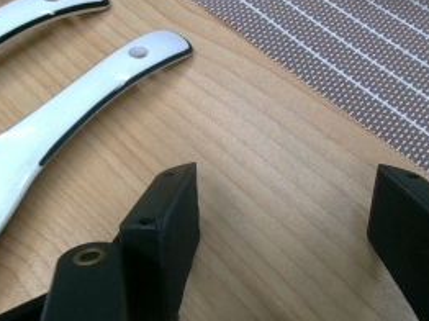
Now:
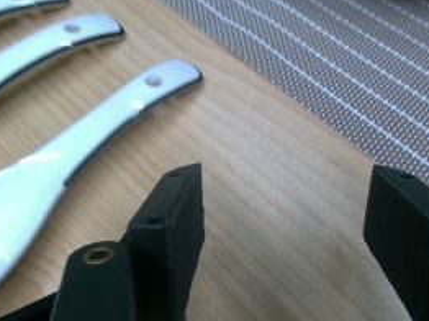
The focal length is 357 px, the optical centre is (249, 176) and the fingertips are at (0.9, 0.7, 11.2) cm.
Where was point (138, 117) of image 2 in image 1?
[122, 92]
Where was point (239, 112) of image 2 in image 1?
[232, 86]
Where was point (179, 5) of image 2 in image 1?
out of view
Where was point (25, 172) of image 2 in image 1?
out of view
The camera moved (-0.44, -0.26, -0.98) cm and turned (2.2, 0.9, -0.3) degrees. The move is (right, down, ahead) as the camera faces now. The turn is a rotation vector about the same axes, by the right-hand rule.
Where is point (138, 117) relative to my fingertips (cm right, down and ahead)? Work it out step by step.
In image 1: (122, 92)
Lens distortion: small
With the camera's turn undone = (122, 92) rotated by (-2.2, -0.9, 0.3) degrees = (117, 105)
Parallax in x = 117 - 138 = -21 px
Pixels from centre = 117 - 249 = -132 px
Depth = (focal length * move right - pixels from centre * move ahead) / parallax = (357 * (-0.44) - (-132) * (-0.98)) / (-21) = (-157.08 - 129.36) / (-21) = -286.44 / (-21) = 13.6 cm
Right of the camera = (x - centre x) * depth / focal length = (138 - 249) * 13.6 / 357 = -4.2 cm
Down from the camera = (y - centre y) * depth / focal length = (117 - 176) * 13.6 / 357 = -2.2 cm
Offset = (right, down, depth) - fingertips = (-4.2, -2.2, 13.6) - (0.9, 0.7, 11.2) = (-5.1, -2.9, 2.4) cm
If I closed now, would that point be between the fingertips? no
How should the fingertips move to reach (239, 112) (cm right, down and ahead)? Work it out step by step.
In image 1: (232, 86)
Lens distortion: small
With the camera's turn undone = (232, 86) rotated by (-2.2, -0.9, 0.3) degrees = (227, 100)
Parallax in x = 227 - 239 = -12 px
Pixels from centre = 227 - 249 = -22 px
Depth = (focal length * move right - pixels from centre * move ahead) / parallax = (357 * (-0.44) - (-22) * (-0.98)) / (-12) = (-157.08 - 21.56) / (-12) = -178.64 / (-12) = 14.9 cm
Right of the camera = (x - centre x) * depth / focal length = (239 - 249) * 14.9 / 357 = -0.4 cm
Down from the camera = (y - centre y) * depth / focal length = (112 - 176) * 14.9 / 357 = -2.7 cm
Offset = (right, down, depth) - fingertips = (-0.4, -2.7, 14.9) - (0.9, 0.7, 11.2) = (-1.3, -3.4, 3.7) cm
If I closed now, would that point be between the fingertips? no
